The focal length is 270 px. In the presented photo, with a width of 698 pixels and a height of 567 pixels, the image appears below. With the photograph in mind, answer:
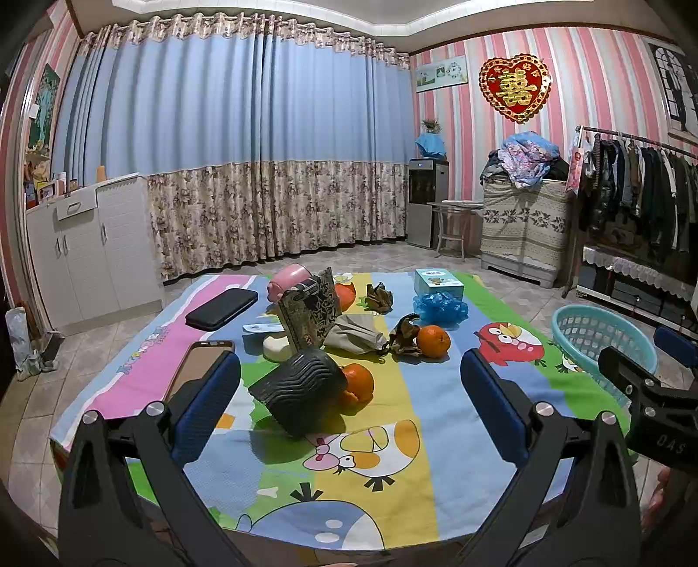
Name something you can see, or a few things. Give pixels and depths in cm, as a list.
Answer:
- cartoon-print tablecloth [392,436]: 20.9 cm
- orange [432,341]: 33.7 cm

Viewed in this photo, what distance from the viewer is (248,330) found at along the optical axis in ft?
1.205

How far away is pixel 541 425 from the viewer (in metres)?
0.051

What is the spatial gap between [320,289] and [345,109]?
2768mm

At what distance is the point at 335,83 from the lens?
2318 mm

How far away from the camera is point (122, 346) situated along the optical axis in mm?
1052

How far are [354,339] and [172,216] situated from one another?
2211 millimetres

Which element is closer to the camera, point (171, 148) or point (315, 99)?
point (171, 148)

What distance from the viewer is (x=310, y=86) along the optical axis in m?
2.196

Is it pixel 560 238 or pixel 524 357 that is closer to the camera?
pixel 524 357

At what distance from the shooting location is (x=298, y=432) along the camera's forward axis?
0.654 ft

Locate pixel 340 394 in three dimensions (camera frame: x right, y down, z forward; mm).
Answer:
(-8, 107, 230)

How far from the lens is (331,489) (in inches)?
6.29

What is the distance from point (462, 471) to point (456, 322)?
0.289m

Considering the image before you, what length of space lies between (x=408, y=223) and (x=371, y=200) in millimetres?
549

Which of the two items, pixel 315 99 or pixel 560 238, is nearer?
pixel 560 238

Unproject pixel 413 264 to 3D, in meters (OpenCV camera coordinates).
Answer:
(0.577, -0.111, 2.374)

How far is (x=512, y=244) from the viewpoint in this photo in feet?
6.402
